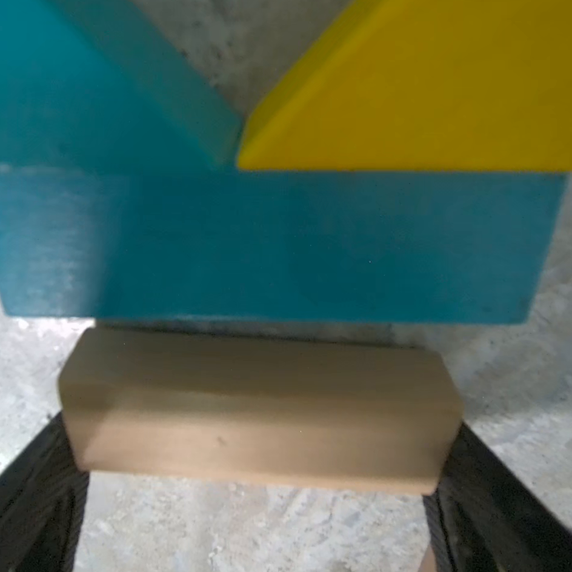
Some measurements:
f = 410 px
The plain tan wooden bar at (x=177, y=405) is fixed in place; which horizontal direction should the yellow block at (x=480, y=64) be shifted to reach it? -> Left.
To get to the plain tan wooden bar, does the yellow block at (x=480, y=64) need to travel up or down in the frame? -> Down.
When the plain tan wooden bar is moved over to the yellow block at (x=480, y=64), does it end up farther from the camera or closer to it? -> Closer.
